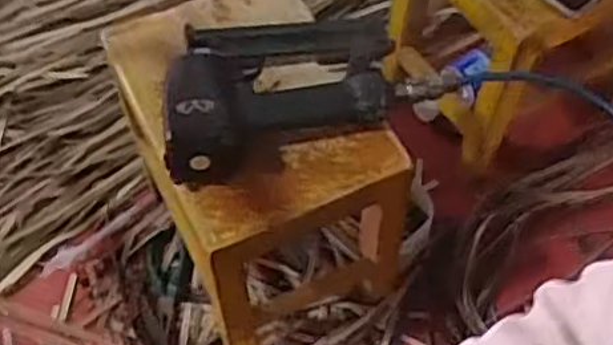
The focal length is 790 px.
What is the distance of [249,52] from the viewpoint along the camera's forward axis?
738mm

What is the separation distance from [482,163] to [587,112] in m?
0.177

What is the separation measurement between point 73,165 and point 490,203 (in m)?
0.515

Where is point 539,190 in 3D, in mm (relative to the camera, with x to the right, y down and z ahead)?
(284, 22, 962)

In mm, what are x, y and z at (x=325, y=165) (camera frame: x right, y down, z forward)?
(16, -6, 689)

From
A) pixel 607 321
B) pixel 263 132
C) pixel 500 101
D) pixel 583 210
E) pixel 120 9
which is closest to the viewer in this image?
pixel 607 321

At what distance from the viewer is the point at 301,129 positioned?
692mm

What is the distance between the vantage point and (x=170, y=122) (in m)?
0.650

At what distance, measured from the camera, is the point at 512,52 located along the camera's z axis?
778 mm

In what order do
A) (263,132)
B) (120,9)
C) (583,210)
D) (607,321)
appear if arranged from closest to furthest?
(607,321), (263,132), (583,210), (120,9)

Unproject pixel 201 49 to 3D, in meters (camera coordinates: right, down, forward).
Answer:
(-0.094, -0.110, 0.719)

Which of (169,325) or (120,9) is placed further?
(120,9)

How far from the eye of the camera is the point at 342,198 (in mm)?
677

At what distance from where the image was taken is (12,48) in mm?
1085

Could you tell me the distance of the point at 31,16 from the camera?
3.742 ft

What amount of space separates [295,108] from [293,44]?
79mm

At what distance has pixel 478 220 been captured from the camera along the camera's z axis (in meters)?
0.932

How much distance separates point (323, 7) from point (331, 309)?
1.473ft

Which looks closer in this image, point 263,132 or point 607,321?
point 607,321

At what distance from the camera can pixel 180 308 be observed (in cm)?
90.9

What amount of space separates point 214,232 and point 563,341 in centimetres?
37.6

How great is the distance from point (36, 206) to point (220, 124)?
1.356 feet
